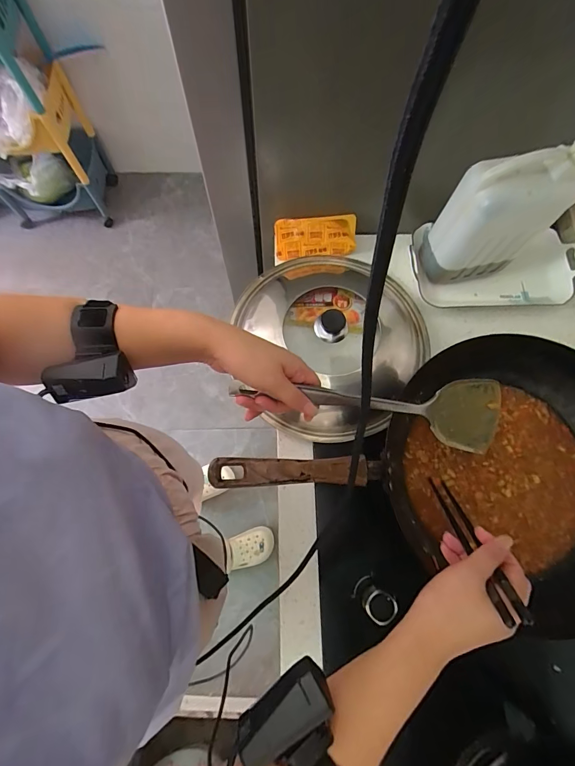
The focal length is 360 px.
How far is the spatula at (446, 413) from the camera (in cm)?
40.1
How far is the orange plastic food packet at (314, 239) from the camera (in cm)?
68.5
